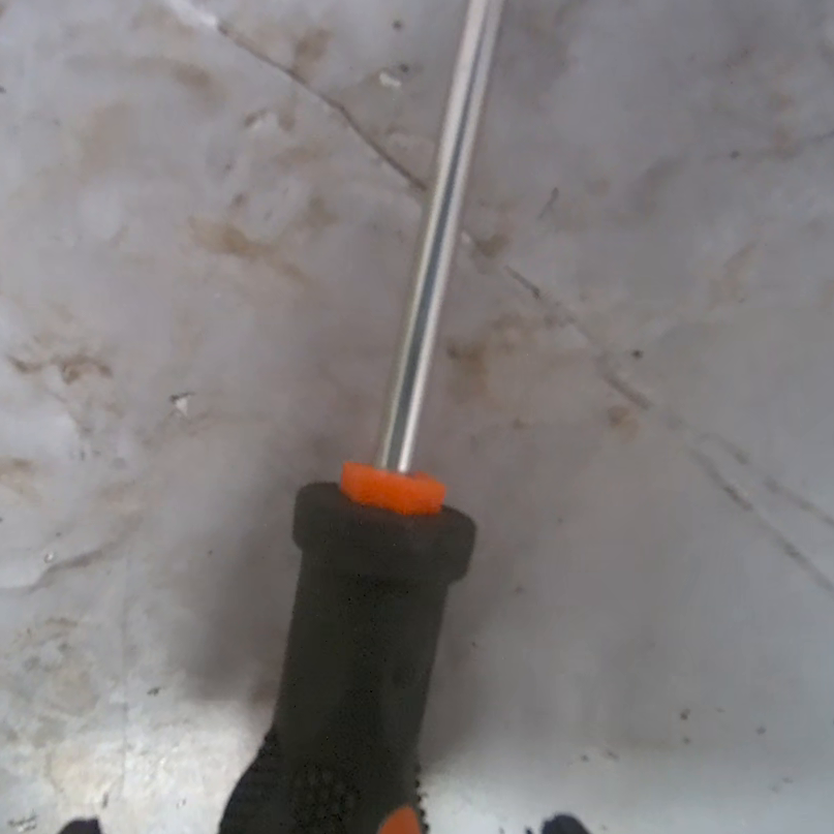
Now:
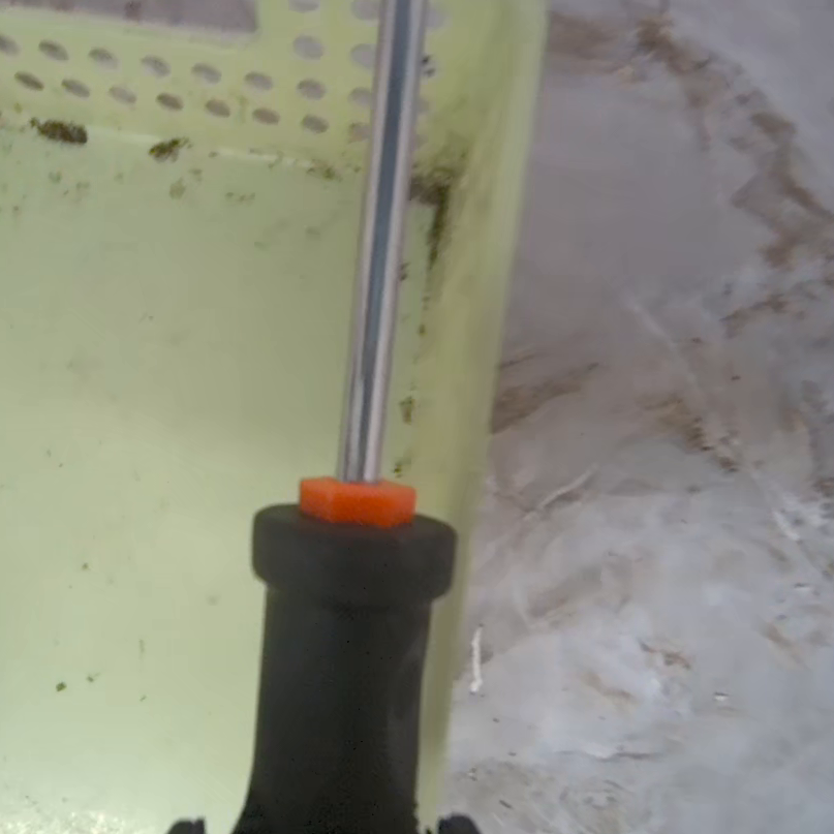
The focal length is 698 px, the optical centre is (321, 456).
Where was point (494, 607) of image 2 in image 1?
out of view
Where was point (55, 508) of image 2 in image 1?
out of view
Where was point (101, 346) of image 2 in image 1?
out of view
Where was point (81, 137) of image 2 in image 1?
out of view
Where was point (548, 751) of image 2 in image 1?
out of view
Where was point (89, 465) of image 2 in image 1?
out of view
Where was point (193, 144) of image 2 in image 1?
out of view
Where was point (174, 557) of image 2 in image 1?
out of view
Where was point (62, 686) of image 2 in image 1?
out of view
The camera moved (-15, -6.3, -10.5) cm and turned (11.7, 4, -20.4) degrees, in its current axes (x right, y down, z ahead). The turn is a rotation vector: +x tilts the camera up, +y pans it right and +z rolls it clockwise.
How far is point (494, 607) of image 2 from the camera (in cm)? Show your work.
Match in image 1: out of view, so can't triangulate
Depth ~ 21.7 cm
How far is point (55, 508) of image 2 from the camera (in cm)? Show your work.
Match in image 1: out of view, so can't triangulate
Depth ~ 22.4 cm
